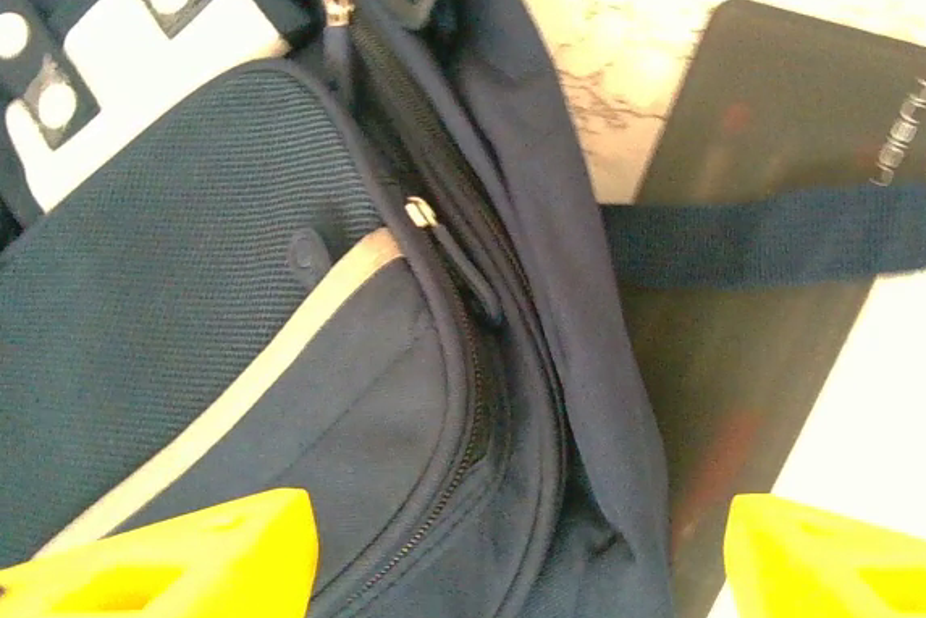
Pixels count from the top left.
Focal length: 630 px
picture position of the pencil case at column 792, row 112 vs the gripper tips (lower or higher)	higher
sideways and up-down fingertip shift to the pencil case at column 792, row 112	right 8.2 centimetres, up 3.3 centimetres
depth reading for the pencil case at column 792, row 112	19.3 centimetres
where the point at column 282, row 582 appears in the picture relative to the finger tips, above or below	below
